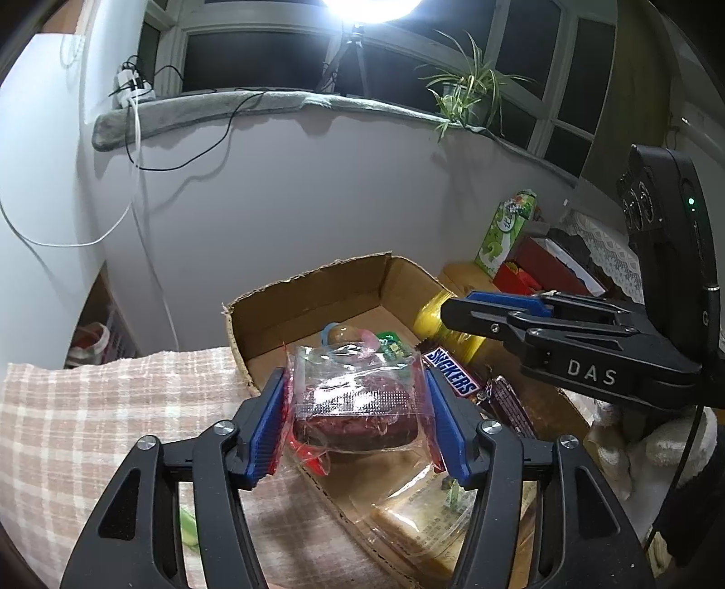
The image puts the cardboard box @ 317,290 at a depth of 9.0 inches.
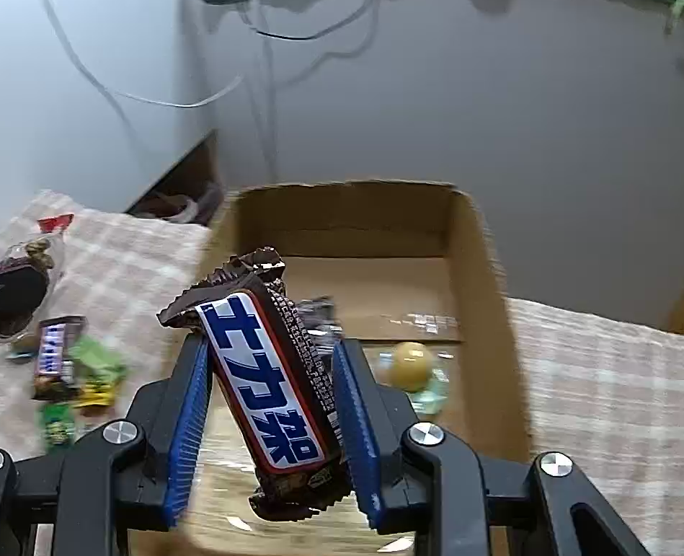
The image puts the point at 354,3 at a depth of 22.1 inches.
